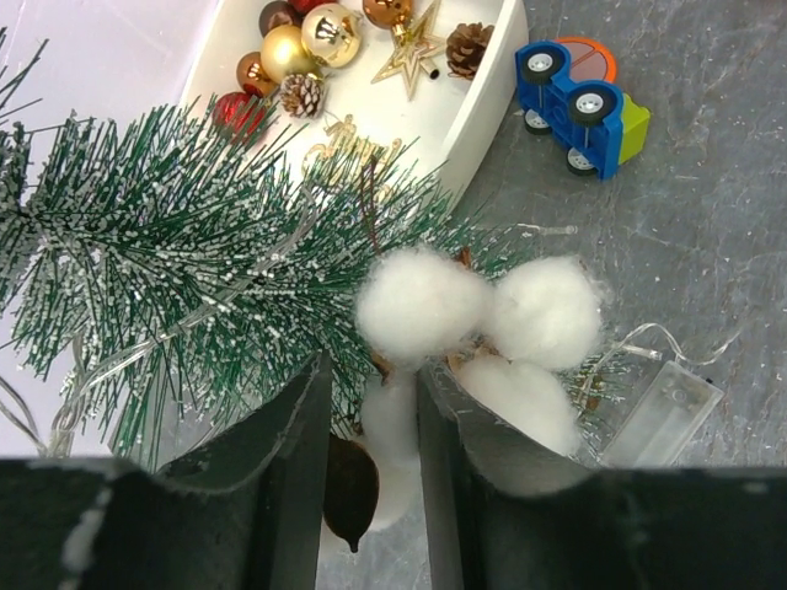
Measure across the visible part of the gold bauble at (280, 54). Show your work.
True span ≈ 4.6 cm
Endpoints: (260, 61), (302, 47)
Span in pixels = √((302 - 260)² + (61 - 47)²) = 44 px
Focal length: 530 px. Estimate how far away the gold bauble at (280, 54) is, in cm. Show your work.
Distance from the camera = focal length · true span / span in pixels = 530 · 4.6 / 44 = 55.4 cm
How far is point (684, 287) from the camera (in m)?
0.324
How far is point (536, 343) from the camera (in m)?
0.142
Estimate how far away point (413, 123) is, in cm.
46.7
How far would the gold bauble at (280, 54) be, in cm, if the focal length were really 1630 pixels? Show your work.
Distance from the camera = focal length · true span / span in pixels = 1630 · 4.6 / 44 = 170.4 cm
